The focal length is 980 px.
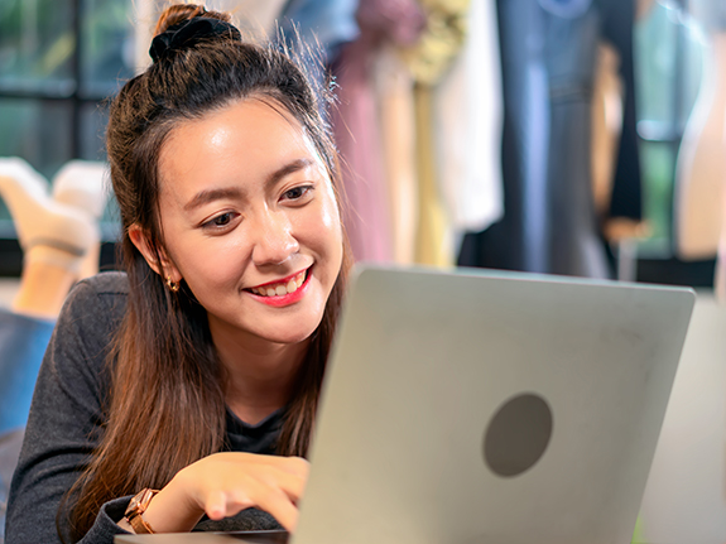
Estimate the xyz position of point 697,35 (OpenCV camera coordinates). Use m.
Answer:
(0.95, -0.67, 2.77)

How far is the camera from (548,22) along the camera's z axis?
2.42 m

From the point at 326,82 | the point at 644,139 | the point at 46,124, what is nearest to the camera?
the point at 326,82

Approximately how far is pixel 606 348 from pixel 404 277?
0.19 meters

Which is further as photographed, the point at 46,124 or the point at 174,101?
the point at 46,124

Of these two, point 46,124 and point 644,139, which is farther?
point 644,139

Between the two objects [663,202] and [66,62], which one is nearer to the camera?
[66,62]

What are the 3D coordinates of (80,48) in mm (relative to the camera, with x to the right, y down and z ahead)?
(-738, -583, 2546)

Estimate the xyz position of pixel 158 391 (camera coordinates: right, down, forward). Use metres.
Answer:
(-0.22, 0.13, 1.06)

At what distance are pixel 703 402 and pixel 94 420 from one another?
2356 millimetres

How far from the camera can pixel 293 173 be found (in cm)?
100

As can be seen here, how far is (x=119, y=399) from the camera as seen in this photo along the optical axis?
106 cm

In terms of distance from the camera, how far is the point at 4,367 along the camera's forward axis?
5.13 feet

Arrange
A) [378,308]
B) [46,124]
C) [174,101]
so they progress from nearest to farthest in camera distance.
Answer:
[378,308], [174,101], [46,124]

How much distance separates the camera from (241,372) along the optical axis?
45.0 inches

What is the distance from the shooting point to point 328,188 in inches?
41.8

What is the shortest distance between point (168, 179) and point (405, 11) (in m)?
1.38

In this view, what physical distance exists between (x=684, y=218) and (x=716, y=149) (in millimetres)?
170

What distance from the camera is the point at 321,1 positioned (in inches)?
87.5

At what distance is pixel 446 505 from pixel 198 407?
496 mm

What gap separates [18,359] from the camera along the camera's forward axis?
1568 millimetres

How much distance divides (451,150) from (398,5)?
0.36 meters

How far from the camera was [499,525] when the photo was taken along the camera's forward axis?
680mm
